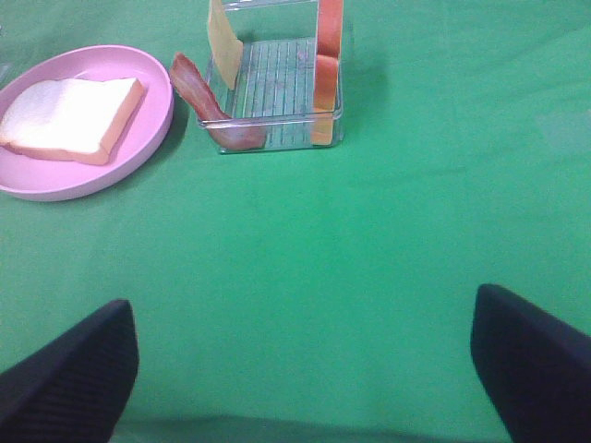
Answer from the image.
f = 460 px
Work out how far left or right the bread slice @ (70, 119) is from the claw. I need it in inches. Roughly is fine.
Probably 8in left.
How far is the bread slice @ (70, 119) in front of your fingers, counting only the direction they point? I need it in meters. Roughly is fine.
0.35m along the approach axis.
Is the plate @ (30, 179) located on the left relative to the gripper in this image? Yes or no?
yes
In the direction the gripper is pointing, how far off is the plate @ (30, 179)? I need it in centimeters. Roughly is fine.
It's 33cm.
